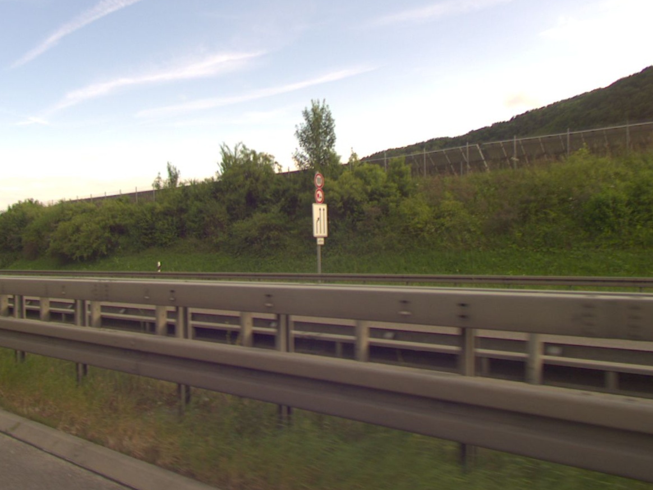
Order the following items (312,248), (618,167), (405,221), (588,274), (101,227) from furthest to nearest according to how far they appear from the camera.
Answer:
1. (101,227)
2. (312,248)
3. (405,221)
4. (618,167)
5. (588,274)

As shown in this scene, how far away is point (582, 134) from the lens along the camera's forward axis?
103 feet

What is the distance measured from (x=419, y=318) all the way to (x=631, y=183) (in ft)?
81.8

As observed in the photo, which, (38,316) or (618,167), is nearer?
(38,316)

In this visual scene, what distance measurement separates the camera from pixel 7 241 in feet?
163

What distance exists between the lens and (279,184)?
36.5 m

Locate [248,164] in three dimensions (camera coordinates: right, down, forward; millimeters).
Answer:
(-5822, -5819, 41433)

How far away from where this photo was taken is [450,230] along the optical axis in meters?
28.2

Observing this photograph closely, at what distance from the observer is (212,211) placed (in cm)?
3703

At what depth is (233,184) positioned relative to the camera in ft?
126

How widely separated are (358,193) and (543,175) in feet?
30.5

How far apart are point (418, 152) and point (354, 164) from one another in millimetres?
3843

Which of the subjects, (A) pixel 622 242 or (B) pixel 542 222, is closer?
(A) pixel 622 242

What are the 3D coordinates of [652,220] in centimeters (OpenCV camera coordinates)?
(1270, -92, 2408)

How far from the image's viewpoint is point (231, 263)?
3474cm

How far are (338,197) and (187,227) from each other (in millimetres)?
12605

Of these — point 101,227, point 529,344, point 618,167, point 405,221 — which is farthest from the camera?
point 101,227

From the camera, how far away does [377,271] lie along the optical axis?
2848 cm

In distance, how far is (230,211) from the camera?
1521 inches

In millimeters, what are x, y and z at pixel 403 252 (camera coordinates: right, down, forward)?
(3749, 366, 28885)

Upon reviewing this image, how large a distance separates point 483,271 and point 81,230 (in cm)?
2980

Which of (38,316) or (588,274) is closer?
(38,316)

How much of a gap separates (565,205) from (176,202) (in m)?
25.7
